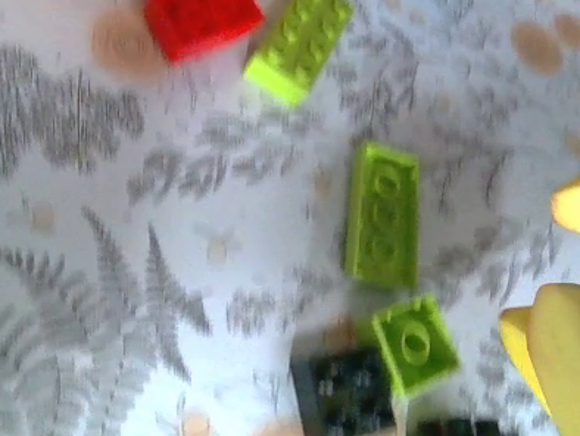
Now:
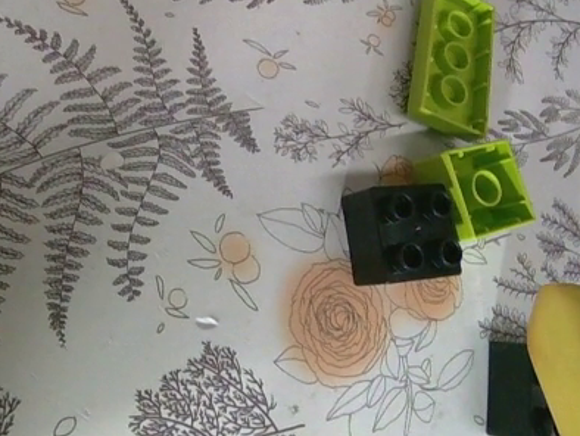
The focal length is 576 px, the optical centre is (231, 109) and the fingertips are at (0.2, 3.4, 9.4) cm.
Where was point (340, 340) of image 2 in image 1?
out of view
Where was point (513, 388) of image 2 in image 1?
out of view
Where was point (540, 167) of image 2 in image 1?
[476, 301]
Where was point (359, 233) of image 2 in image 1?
[305, 398]
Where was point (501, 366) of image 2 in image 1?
out of view
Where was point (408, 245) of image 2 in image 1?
[345, 411]
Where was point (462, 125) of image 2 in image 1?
[394, 281]
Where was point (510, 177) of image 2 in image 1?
[437, 329]
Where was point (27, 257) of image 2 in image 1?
out of view
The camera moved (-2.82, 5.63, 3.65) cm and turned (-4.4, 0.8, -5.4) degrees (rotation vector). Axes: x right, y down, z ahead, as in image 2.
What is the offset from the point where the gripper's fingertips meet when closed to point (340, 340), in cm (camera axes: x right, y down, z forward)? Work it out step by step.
Match in image 1: out of view, so can't triangulate
Estimated depth ≈ 19.0 cm
Right of the camera = (x - centre x) × depth / focal length = (340 - 231) × 19.0 / 576 = 3.6 cm
Down from the camera = (y - centre y) × depth / focal length = (340 - 109) × 19.0 / 576 = 7.6 cm
From the fingertips = (right, down, depth) - fingertips = (3.6, 7.6, 19.0) - (0.2, 3.4, 9.4) = (3.4, 4.2, 9.6) cm
Would the fingertips close on that exact spot? no
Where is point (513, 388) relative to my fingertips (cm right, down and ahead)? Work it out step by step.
Match in image 1: out of view, so can't triangulate
Estimated depth ≈ 19.6 cm
Right of the camera = (x - centre x) × depth / focal length = (513 - 231) × 19.6 / 576 = 9.6 cm
Down from the camera = (y - centre y) × depth / focal length = (388 - 109) × 19.6 / 576 = 9.5 cm
From the fingertips = (right, down, depth) - fingertips = (9.6, 9.5, 19.6) - (0.2, 3.4, 9.4) = (9.4, 6.1, 10.2) cm
Would the fingertips close on that exact spot? no
